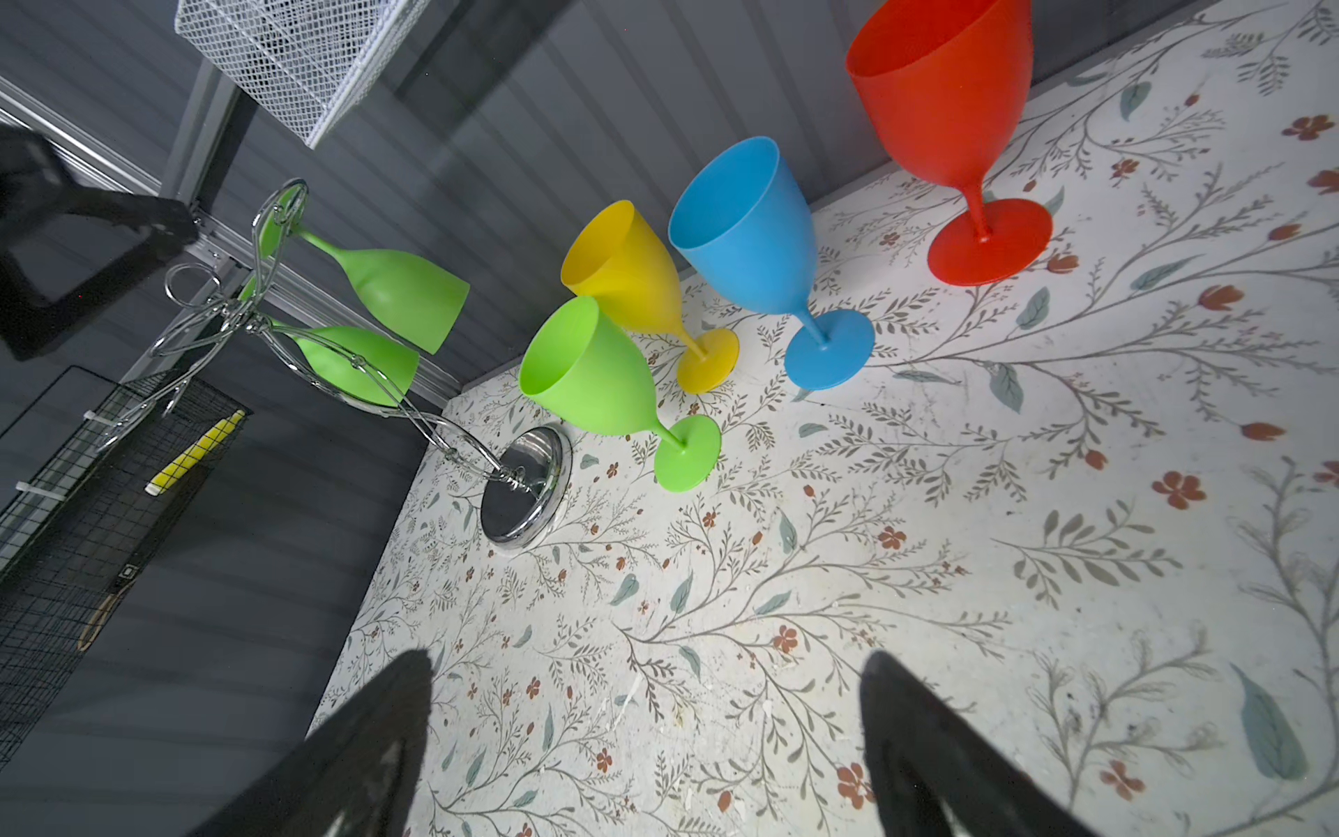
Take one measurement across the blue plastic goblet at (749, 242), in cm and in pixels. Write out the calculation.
Actual size ≈ 18.4 cm
Opposite edges: (708, 164), (826, 388)
Size in the image = √((826 − 708)² + (388 − 164)²) = 253 px
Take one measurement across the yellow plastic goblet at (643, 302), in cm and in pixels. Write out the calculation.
Actual size ≈ 18.5 cm
Opposite edges: (585, 227), (712, 389)
Size in the image = √((712 − 585)² + (389 − 227)²) = 206 px
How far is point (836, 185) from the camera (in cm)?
51.3
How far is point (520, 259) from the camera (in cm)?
67.2
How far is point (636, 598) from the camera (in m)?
0.397
